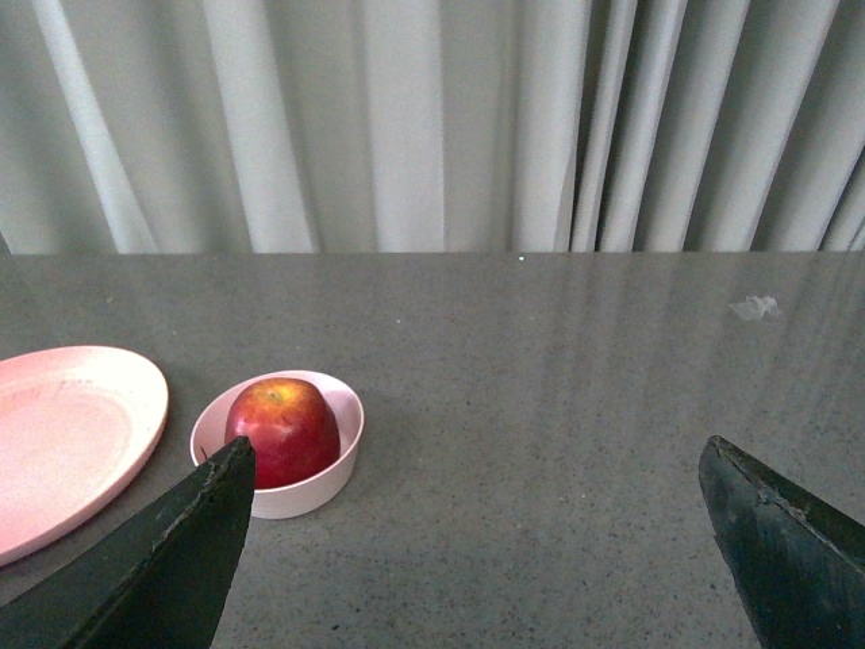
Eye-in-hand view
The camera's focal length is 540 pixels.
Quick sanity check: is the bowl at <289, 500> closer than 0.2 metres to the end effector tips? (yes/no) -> no
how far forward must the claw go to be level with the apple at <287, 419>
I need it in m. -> 0.197 metres
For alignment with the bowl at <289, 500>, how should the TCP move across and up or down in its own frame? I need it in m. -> 0.104 metres left; 0.207 metres down
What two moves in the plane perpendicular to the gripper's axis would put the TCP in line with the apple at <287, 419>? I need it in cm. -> 10.3 centimetres left; 15.5 centimetres down
